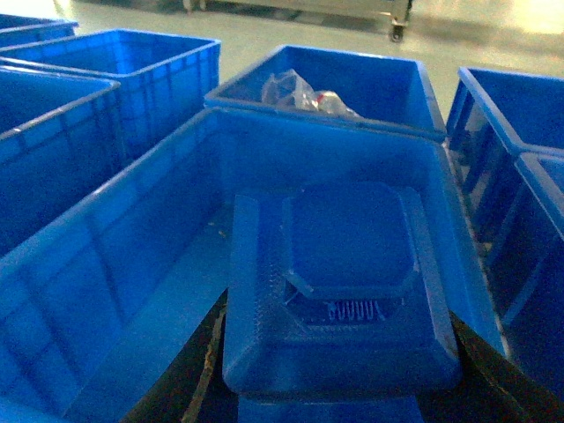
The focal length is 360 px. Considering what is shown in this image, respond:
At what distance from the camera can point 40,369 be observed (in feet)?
0.871

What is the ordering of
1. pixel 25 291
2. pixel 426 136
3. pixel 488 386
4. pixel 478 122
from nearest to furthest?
pixel 488 386
pixel 25 291
pixel 426 136
pixel 478 122

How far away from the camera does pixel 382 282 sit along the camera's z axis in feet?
0.214

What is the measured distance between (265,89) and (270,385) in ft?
2.379

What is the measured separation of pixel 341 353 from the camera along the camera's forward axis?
0.210 ft

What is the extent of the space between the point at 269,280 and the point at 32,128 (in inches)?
18.96

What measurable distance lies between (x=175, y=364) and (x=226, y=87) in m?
0.561

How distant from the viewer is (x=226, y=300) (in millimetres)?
76

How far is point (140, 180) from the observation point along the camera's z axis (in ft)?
1.153

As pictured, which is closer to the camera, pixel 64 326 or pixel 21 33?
pixel 64 326

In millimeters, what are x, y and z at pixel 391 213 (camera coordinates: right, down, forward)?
(22, -1, 76)

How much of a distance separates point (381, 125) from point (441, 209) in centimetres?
17.9

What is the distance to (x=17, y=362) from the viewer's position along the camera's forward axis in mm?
246

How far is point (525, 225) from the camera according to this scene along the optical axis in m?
0.406

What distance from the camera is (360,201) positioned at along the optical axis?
0.254 ft

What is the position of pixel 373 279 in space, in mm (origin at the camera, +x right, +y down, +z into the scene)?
(15, 11, 65)

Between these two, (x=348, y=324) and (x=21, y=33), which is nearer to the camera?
(x=348, y=324)

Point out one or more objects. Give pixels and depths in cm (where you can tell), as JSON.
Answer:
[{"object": "empty blue bin", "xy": [115, 292], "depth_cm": 34.1}, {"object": "clear plastic bag", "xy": [304, 92]}]
